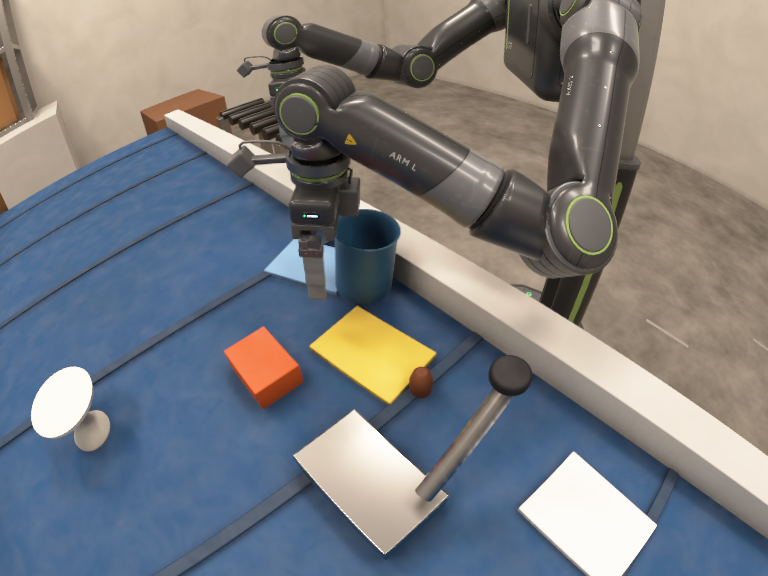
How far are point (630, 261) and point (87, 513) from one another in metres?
2.349

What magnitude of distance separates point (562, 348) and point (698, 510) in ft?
0.847

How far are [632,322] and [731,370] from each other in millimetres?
579

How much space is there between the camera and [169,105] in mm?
2839

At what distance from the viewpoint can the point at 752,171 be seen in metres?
2.367

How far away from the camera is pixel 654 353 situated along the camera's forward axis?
144.6 centimetres

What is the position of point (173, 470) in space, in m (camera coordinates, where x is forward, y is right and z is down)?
(0.365, -0.232, 0.201)

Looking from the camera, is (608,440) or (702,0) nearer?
(608,440)

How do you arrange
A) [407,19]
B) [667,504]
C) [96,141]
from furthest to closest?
1. [407,19]
2. [96,141]
3. [667,504]

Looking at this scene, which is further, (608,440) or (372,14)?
(372,14)

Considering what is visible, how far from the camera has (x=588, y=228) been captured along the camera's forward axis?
34.2 centimetres

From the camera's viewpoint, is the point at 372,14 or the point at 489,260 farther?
the point at 372,14

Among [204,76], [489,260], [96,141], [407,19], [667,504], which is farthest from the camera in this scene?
[407,19]

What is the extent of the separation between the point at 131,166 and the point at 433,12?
14.875 ft

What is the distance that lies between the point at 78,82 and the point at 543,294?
4183mm

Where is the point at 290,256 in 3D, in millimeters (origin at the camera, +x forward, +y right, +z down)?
(616, -147, -50)

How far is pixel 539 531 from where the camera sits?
0.311 metres

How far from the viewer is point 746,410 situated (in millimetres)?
1164

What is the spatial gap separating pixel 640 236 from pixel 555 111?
7.564 feet

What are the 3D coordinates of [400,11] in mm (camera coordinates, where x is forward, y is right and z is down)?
(4401, 219, -3663)

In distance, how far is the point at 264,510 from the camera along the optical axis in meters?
0.335

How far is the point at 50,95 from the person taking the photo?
2487 millimetres

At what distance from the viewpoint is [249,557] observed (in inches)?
11.91
